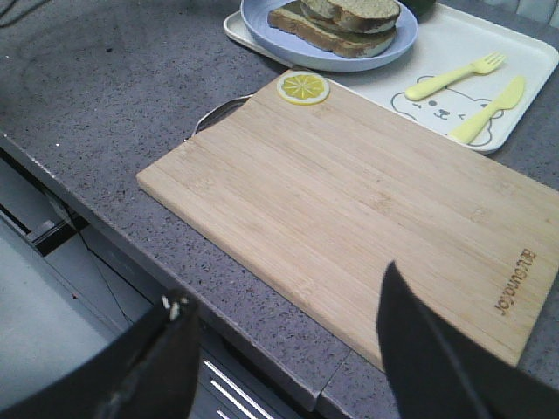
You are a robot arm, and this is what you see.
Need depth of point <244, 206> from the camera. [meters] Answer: 0.370 meters
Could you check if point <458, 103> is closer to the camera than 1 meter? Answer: yes
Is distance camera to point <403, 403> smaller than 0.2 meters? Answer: yes
